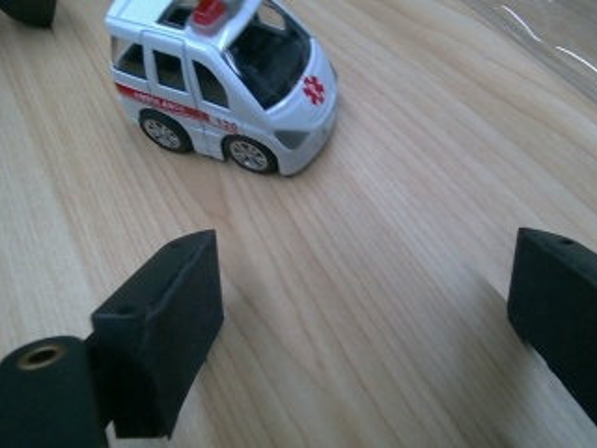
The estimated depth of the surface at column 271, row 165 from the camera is twelve centimetres.
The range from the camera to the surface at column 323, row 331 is ten centimetres.
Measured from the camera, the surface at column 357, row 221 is twelve centimetres away.
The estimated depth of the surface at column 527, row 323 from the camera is eight centimetres.
